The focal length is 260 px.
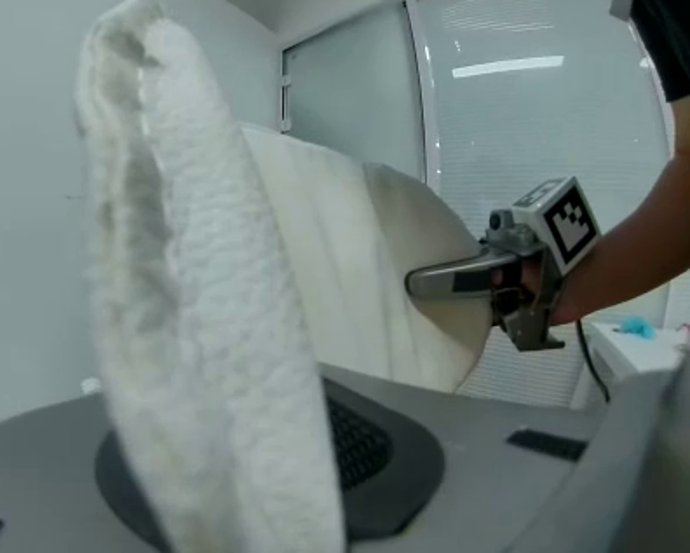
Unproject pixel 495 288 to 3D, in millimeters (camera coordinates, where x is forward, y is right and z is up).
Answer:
(268, 152, -15)

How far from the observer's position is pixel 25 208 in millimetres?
484

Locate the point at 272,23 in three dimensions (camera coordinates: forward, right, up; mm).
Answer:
(1425, -419, 1941)

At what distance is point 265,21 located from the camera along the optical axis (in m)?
1.45

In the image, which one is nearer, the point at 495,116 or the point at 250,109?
the point at 495,116

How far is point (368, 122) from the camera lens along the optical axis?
1.33 metres

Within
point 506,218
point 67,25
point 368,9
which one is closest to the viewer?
point 506,218

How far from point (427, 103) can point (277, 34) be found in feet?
4.30

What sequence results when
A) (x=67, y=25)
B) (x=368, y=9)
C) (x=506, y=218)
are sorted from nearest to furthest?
(x=506, y=218) < (x=67, y=25) < (x=368, y=9)

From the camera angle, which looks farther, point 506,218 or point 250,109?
point 250,109

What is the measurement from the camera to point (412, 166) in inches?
50.52

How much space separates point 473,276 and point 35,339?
1.40 metres

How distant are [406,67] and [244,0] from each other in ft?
4.82

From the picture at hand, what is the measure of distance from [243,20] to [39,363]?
7.579 ft

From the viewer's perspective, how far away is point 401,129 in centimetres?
126.8

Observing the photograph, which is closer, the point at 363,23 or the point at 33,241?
the point at 33,241

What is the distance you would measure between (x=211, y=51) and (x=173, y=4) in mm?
359

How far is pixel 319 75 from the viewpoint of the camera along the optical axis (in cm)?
139.9

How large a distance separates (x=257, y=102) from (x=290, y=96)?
25.6cm

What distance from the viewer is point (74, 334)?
741mm

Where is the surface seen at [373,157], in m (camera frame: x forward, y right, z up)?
(1.362, 0.178, 0.626)

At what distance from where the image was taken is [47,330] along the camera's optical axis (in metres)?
0.64

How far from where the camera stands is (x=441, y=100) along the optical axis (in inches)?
45.22
